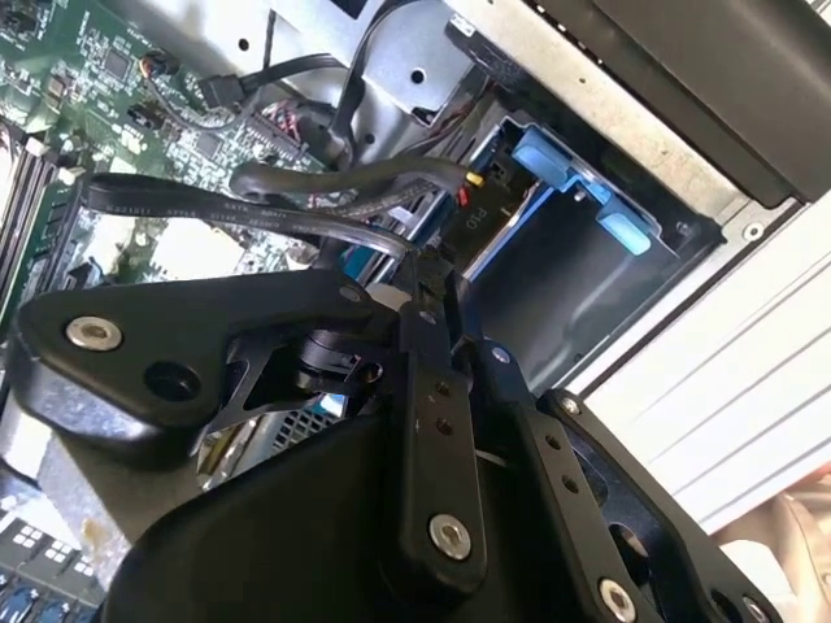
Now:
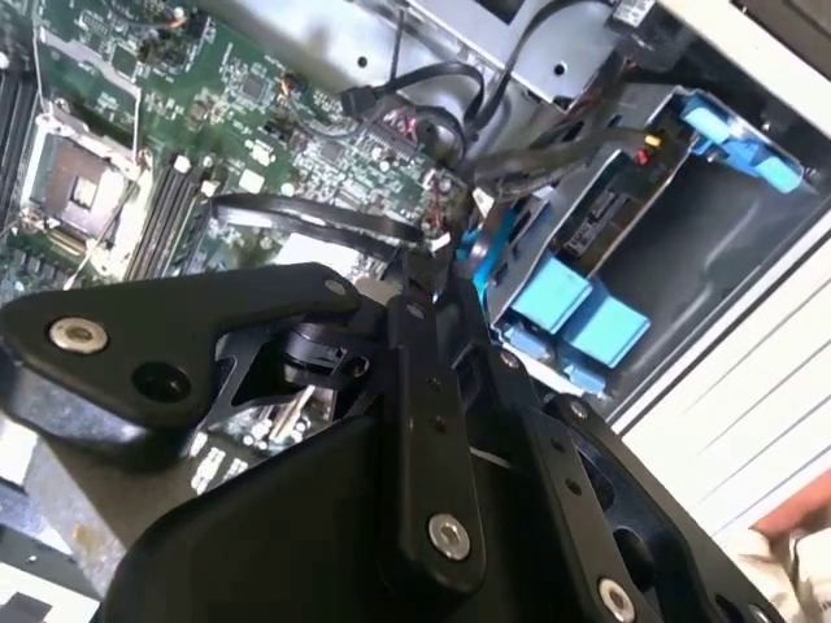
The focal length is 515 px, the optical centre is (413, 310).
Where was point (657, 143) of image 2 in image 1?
[479, 182]
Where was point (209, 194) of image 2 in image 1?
[69, 182]
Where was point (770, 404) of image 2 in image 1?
[689, 444]
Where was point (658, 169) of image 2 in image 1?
[477, 214]
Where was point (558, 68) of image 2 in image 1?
[416, 74]
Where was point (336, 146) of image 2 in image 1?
[214, 138]
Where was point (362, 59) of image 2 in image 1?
[243, 41]
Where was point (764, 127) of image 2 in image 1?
[608, 175]
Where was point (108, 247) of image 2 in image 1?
out of view
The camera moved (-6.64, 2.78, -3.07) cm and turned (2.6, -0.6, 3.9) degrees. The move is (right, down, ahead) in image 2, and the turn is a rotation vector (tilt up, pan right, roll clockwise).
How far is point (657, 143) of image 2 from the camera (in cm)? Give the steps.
Same point in image 1: (479, 182)
Lens distortion: small
Corrected for the turn = (479, 182) rotated by (-2.6, 0.6, -3.9) degrees = (476, 202)
Disparity in x = 476 - 657 = -181 px
Pixels from centre = 476 - 413 = 63 px
Depth = (focal length * move right - pixels from centre * move ahead) / disparity = (515 * (-6.64) - 63 * (-3.07)) / (-181) = (-3419.6 - (-193.41)) / (-181) = -3226.19 / (-181) = 17.8 cm
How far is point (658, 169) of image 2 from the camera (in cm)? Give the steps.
Same point in image 1: (477, 214)
Lens distortion: small
Corrected for the turn = (477, 214) rotated by (-2.6, 0.6, -3.9) degrees = (476, 234)
Disparity in x = 476 - 658 = -182 px
Pixels from centre = 476 - 413 = 63 px
Depth = (focal length * move right - pixels from centre * move ahead) / disparity = (515 * (-6.64) - 63 * (-3.07)) / (-182) = (-3419.6 - (-193.41)) / (-182) = -3226.19 / (-182) = 17.7 cm
